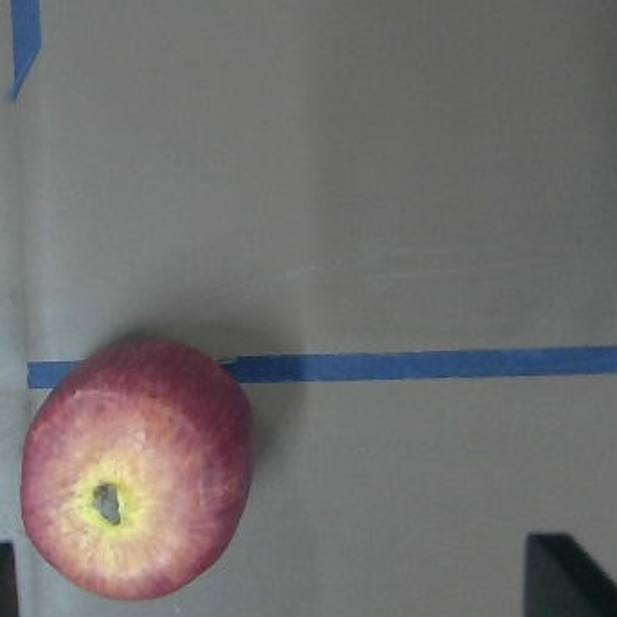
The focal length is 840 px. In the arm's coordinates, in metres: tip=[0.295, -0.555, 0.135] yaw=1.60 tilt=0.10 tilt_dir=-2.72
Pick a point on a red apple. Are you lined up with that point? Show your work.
Red apple: at (137, 448)
Spot straight below the gripper: (255, 435)
Offset right in the picture ≈ -0.034 m
Offset up in the picture ≈ 0.002 m
Picture right, in the arm's axes = (cos(yaw), sin(yaw)) = (cos(1.60), sin(1.60)) = (-0.029, 1.000)
Picture up, in the arm's axes = (-sin(yaw), cos(yaw)) = (-1.000, -0.029)
Move = offset right · picture right + offset up · picture up = -0.034 · (-0.029, 1.000) + 0.002 · (-1.000, -0.029) = (-0.001, -0.034) m
New position = tip + move = (0.295, -0.555) + (-0.001, -0.034) = (0.294, -0.589) m
Distance to move = √((-0.001)² + (-0.034)²) = 0.034 m
Lined up (within 0.02 m)? 0.034 ≥ 0.02, so no
